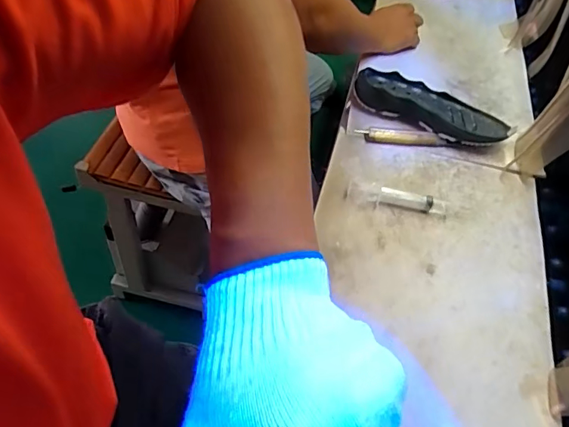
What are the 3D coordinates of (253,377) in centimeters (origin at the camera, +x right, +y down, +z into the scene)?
(-1.4, 7.5, 21.4)

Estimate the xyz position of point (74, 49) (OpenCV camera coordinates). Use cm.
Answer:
(-10.8, -8.5, 24.2)

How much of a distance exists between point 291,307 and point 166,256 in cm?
105.2

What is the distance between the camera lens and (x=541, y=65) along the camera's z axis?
2.917 ft

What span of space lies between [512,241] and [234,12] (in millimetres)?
493

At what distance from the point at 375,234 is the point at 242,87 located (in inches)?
14.49

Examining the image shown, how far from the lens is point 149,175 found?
919 millimetres

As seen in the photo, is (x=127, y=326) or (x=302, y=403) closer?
(x=302, y=403)

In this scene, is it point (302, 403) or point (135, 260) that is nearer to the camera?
point (302, 403)

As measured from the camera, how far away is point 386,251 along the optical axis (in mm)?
581

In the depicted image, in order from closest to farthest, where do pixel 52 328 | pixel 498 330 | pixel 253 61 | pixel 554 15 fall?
pixel 253 61
pixel 52 328
pixel 498 330
pixel 554 15

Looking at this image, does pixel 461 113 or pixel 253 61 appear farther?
pixel 461 113

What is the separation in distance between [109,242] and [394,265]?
2.445ft

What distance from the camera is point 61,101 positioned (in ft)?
0.873

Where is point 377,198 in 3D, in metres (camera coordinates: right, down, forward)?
(0.125, -0.020, 0.630)

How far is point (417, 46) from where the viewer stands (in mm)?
904

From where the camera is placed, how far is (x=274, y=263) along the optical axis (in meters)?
0.253

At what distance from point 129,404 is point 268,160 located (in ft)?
1.364

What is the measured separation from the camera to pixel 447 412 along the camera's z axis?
0.468 meters

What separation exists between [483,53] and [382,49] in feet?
0.667

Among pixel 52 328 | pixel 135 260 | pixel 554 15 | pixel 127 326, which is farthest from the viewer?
pixel 135 260

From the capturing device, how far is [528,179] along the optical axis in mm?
693

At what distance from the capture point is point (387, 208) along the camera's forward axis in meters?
0.634
